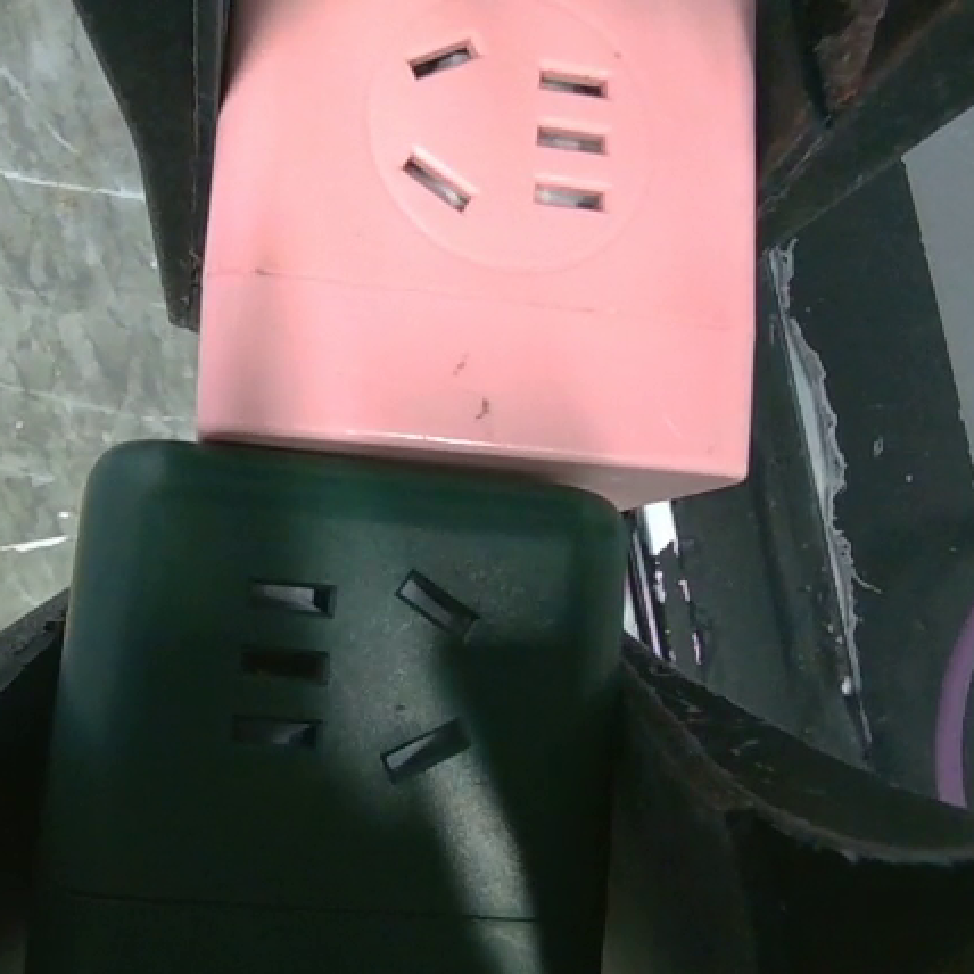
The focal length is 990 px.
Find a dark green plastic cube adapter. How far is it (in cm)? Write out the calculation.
Location: (324, 783)
Edges: (52, 732), (611, 769)
Apparent span = √((611 − 52)² + (769 − 732)²) = 560 px
Actual span ≈ 5.5 cm
Depth = focal length × actual span / apparent span = 990 × 5.5 / 560 = 9.7 cm
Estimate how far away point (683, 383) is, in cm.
10.1
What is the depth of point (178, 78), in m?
0.095
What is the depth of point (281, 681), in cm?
9.5
